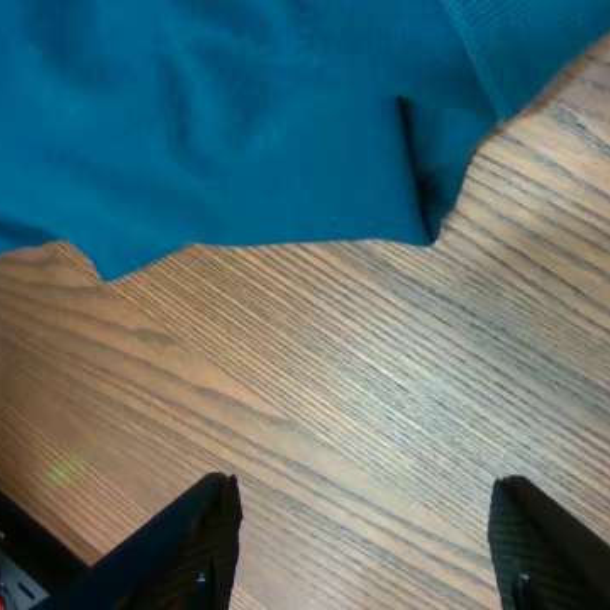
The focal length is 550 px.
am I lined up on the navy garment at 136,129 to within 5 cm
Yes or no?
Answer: No.
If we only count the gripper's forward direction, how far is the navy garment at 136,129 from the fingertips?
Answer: Roughly 156 mm.
